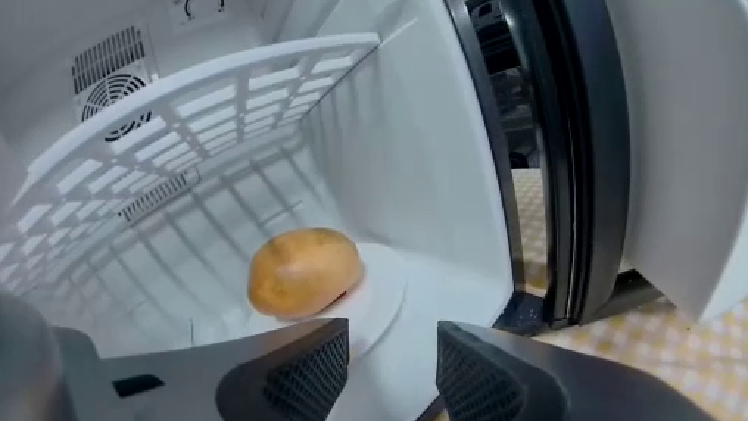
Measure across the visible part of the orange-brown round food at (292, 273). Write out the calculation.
True size ~ 9.1 cm
Opposite edges: (249, 273), (361, 273)
Apparent size = 361 - 249 = 112 px
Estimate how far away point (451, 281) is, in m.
0.16
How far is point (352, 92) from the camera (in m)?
0.14
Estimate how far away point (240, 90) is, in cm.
8.9
